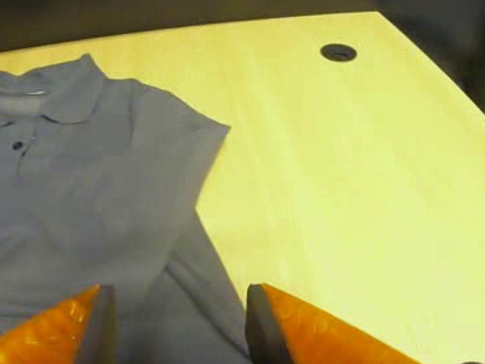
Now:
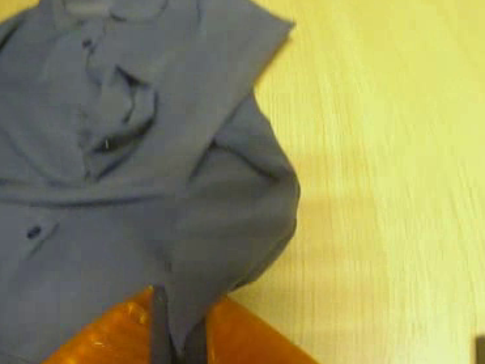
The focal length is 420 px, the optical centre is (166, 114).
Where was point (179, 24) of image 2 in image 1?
[112, 126]
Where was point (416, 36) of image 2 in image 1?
[352, 136]
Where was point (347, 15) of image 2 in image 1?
[280, 118]
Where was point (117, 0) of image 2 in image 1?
[47, 97]
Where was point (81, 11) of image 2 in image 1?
[11, 107]
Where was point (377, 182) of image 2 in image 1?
[329, 295]
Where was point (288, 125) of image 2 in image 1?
[231, 242]
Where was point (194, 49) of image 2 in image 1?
[126, 163]
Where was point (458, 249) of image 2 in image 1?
[419, 348]
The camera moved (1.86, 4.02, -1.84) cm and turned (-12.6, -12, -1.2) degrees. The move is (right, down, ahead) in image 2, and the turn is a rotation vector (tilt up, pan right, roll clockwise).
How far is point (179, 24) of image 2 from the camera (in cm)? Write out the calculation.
In image 1: (112, 126)
Lens distortion: too large to triangulate
Depth ≈ 50.1 cm
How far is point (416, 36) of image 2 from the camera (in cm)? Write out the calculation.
In image 1: (352, 136)
Lens distortion: too large to triangulate
Depth ≈ 39.8 cm
